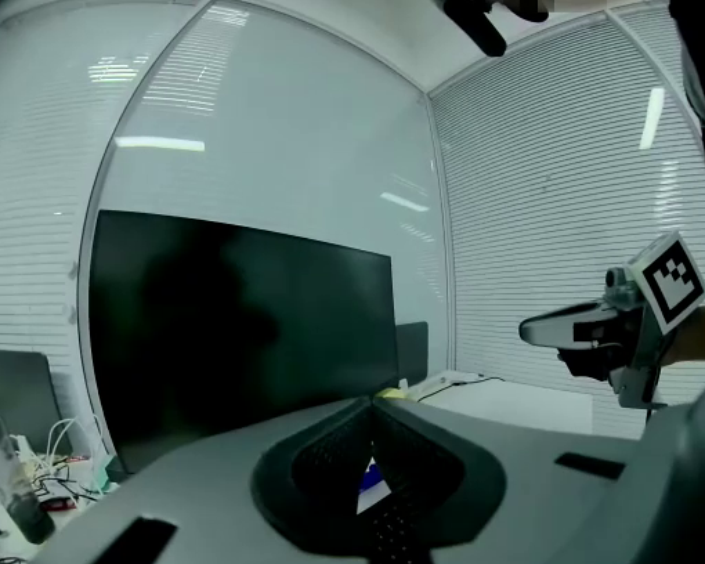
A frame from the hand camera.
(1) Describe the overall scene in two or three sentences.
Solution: A wide-angle view shows an office-like room with glass partitions and slatted blinds, with a large dark screen standing in front of the glass. Gripper jaws fill the bottom centre, and another gripper-like device carrying a black and white square marker is on the right. Cables and assorted clutter lie on a white surface at the lower left.
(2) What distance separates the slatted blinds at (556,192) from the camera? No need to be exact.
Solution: 55 cm
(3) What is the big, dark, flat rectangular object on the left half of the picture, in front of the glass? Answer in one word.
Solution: Screen
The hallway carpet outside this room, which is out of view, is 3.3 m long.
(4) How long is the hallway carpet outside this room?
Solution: 3.3 m
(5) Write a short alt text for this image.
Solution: Gripper's view of an office with glass walls
